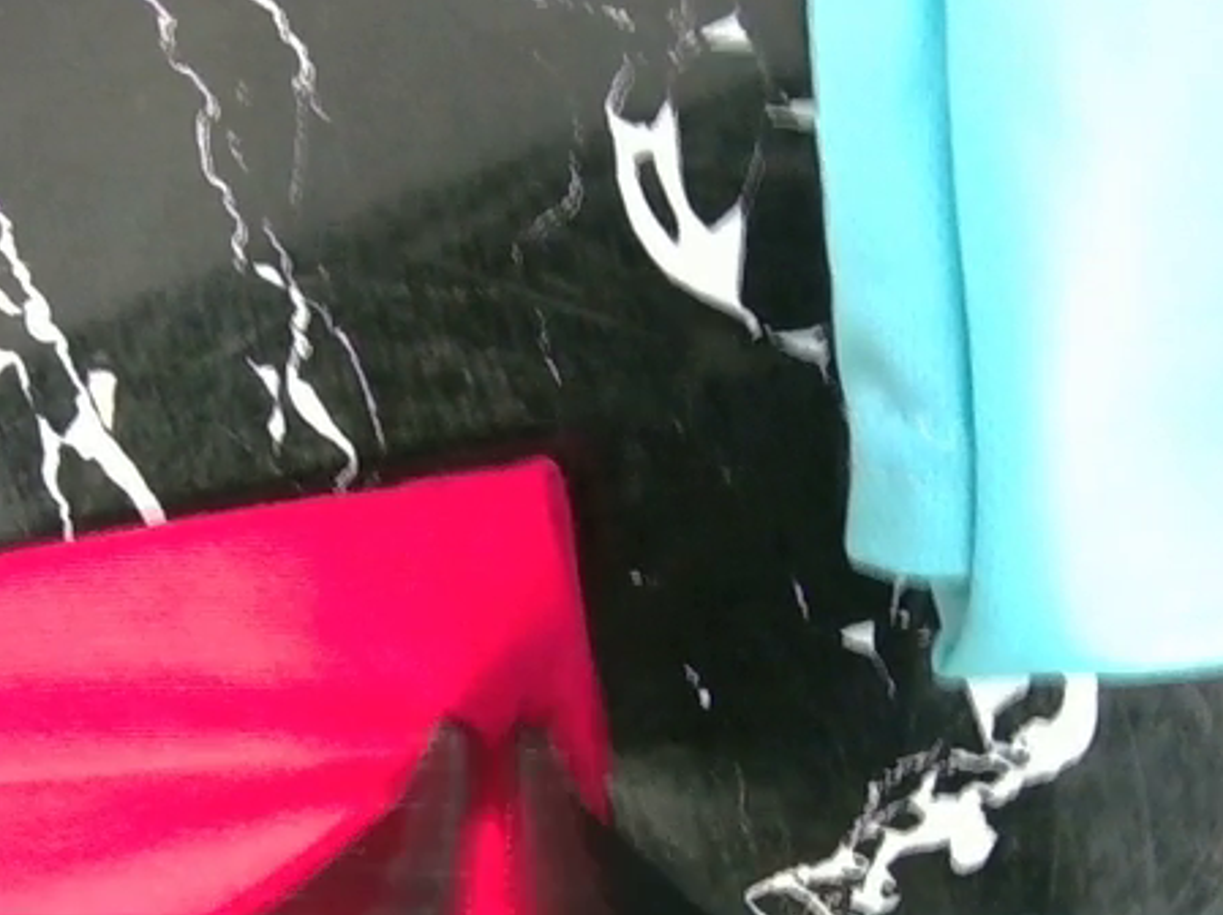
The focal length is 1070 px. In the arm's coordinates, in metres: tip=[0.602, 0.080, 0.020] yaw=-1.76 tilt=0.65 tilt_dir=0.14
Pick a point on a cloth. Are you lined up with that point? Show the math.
Cloth: pixel (1096, 167)
Spot straight below the gripper: (491, 746)
Gap right in the picture ≈ 0.065 m
Gap up in the picture ≈ 0.071 m
Picture right, in the arm's axes = (cos(yaw), sin(yaw)) = (cos(-1.76), sin(-1.76)) = (-0.188, -0.982)
Picture up, in the arm's axes = (-sin(yaw), cos(yaw)) = (0.982, -0.188)
Move = gap right × picture right + gap up × picture up = 0.065 × (-0.188, -0.982) + 0.071 × (0.982, -0.188) = (0.058, -0.077) m
New position = tip + move = (0.602, 0.080) + (0.058, -0.077) = (0.660, 0.003) m
Length of the move = √(0.058² + (-0.077)²) = 0.096 m
Lined up (within 0.02 m)? 0.096 ≥ 0.02, so no
